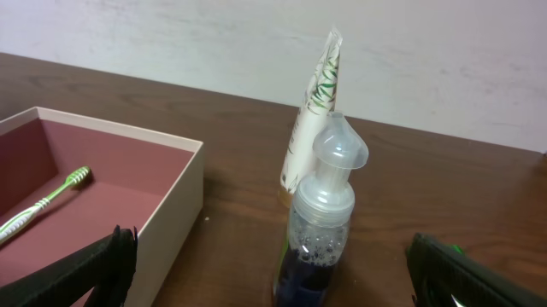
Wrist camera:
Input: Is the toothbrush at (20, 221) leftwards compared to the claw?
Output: yes
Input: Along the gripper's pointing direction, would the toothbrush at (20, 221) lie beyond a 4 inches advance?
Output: yes
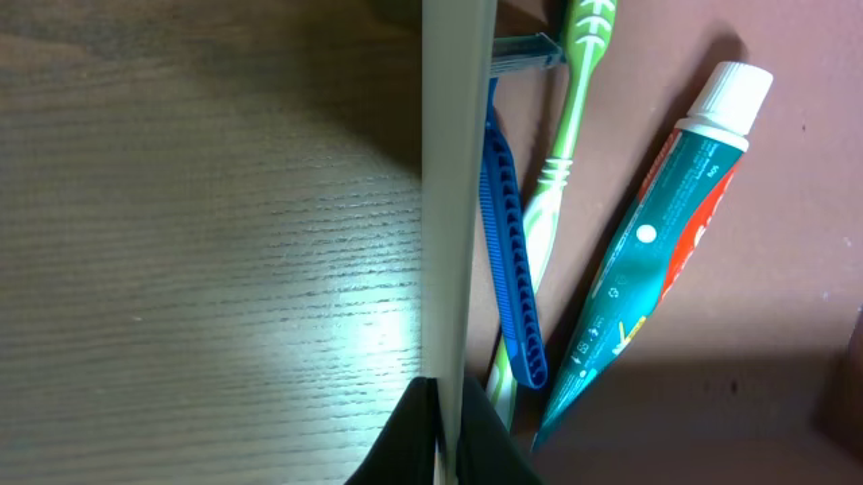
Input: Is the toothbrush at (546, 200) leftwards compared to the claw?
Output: no
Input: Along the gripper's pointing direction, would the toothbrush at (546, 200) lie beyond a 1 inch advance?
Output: yes
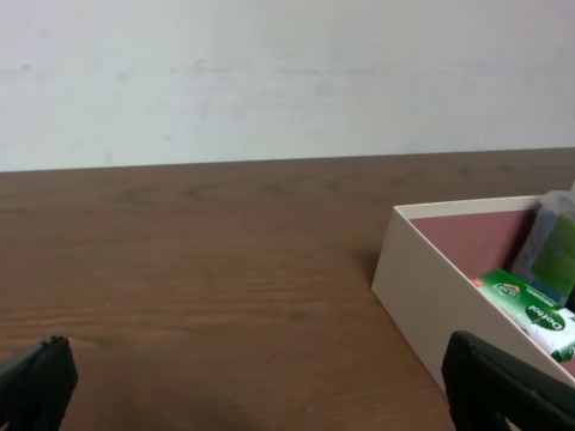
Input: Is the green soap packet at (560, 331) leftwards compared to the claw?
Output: no
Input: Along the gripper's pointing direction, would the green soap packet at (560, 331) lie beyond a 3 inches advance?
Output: yes
